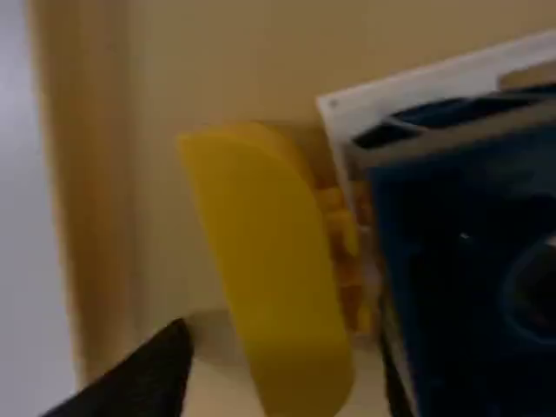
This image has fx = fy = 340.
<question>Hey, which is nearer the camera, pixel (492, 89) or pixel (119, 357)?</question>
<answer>pixel (492, 89)</answer>
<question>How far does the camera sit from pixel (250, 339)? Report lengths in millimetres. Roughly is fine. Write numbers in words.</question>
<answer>seventy-one millimetres</answer>
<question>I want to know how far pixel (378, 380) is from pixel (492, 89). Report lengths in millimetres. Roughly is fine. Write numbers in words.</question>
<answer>eighty-one millimetres</answer>
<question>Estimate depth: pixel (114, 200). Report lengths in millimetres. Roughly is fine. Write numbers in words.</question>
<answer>eighty-six millimetres</answer>
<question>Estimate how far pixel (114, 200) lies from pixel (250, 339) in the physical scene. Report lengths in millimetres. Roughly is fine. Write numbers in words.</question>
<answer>fifty millimetres</answer>
